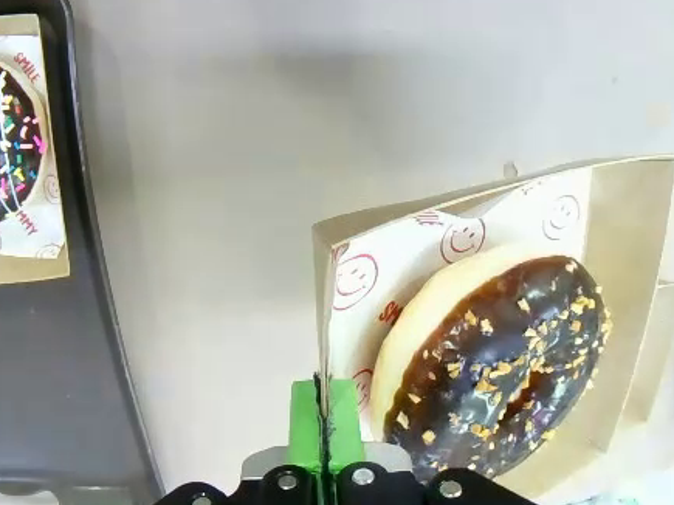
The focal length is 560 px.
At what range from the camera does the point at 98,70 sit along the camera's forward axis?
11.31 inches

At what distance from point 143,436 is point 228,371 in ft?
0.277

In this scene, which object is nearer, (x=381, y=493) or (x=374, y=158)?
(x=381, y=493)

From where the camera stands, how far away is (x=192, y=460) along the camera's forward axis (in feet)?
1.334

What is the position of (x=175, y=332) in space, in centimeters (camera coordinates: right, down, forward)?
(-10.7, 5.3, 36.0)

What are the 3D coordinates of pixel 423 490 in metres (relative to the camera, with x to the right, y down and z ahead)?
(0.016, 0.045, 0.098)

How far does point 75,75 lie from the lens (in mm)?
260

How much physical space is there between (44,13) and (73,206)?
0.113m

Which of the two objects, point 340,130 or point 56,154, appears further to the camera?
point 340,130

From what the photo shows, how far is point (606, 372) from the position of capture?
0.214m

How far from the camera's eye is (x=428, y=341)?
0.158m

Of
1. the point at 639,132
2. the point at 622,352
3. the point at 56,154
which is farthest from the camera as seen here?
the point at 639,132

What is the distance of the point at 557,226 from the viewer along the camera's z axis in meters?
0.184

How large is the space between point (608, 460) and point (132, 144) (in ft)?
1.687

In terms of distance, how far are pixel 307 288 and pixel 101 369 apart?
153 millimetres

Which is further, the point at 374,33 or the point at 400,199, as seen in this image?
the point at 400,199

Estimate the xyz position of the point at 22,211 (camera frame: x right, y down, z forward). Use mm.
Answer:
(-173, -22, 276)

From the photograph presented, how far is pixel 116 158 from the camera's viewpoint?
30.9 cm

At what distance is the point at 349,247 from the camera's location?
0.148 meters

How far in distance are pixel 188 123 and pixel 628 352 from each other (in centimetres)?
25.5

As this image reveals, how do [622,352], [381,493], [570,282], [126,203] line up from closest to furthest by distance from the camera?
[381,493] < [570,282] < [622,352] < [126,203]

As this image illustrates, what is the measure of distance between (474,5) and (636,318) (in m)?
0.206

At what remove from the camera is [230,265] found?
347 millimetres
